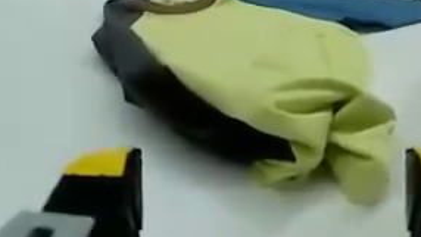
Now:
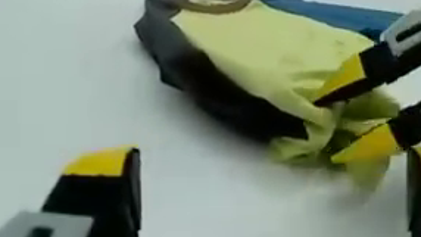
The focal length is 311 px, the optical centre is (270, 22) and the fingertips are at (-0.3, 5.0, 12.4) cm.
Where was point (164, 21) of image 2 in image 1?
[123, 30]
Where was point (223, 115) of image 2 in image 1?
[195, 138]
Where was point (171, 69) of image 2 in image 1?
[132, 87]
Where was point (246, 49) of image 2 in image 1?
[216, 52]
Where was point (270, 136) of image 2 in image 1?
[251, 159]
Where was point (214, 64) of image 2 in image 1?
[179, 76]
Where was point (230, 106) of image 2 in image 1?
[201, 128]
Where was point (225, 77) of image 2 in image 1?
[196, 94]
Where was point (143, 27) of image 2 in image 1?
[101, 39]
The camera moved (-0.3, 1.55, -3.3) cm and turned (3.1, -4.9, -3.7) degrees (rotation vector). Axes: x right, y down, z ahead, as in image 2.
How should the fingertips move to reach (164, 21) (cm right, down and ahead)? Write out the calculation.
In image 1: (123, 30)
Lens distortion: large, but it has little effect on this depth
Without the rotation = (123, 30) rotated by (-3.1, 4.9, 3.7) degrees = (153, 38)
Shift in y = 38 − 21 = 17 px
Pixels from centre = 38 − 22 = 16 px
Depth = (focal length × move down − pixels from centre × move ahead) ÷ shift = (311 × 1.55 − 16 × (-3.3)) ÷ 17 = (482.05 − (-52.8)) ÷ 17 = 534.85 ÷ 17 = 31.5 cm
Right of the camera ≈ -11.3 cm
Down from the camera ≈ -0.1 cm
Offset = (right, down, depth) − fingertips = (-11.3, -0.1, 31.5) − (-0.3, 5.0, 12.4) = (-11.0, -5.1, 19.1) cm
Would closing now pinch that exact spot? no
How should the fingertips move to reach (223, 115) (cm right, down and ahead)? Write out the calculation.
In image 1: (195, 138)
Lens distortion: too large to triangulate
Depth by eye ≈ 25.0 cm
Right of the camera ≈ -4.0 cm
Down from the camera ≈ 7.8 cm
Offset = (right, down, depth) − fingertips = (-4.0, 7.8, 25.0) − (-0.3, 5.0, 12.4) = (-3.7, 2.8, 12.6) cm
Would closing now pinch that exact spot? no
